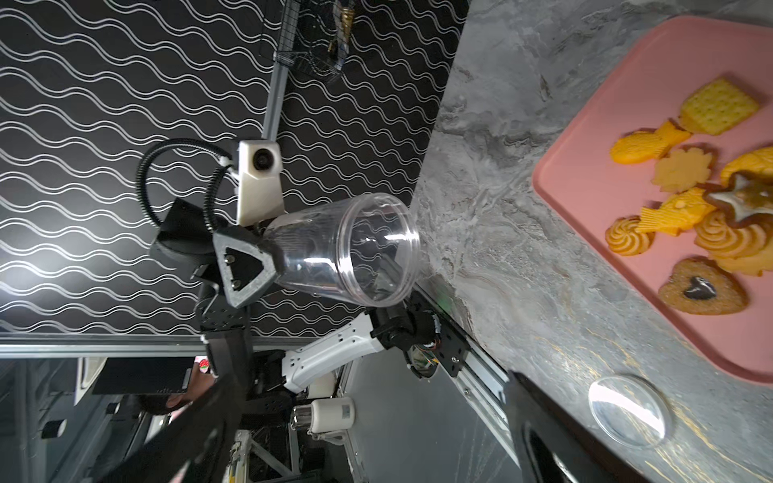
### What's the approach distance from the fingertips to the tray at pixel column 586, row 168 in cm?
30.1

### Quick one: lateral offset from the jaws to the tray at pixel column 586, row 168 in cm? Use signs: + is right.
+28.1

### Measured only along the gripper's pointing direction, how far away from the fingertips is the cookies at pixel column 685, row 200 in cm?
19.0

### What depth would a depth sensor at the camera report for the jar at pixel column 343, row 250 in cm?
15.3

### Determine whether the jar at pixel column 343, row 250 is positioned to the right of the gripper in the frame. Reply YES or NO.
NO

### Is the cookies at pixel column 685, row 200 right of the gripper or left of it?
right

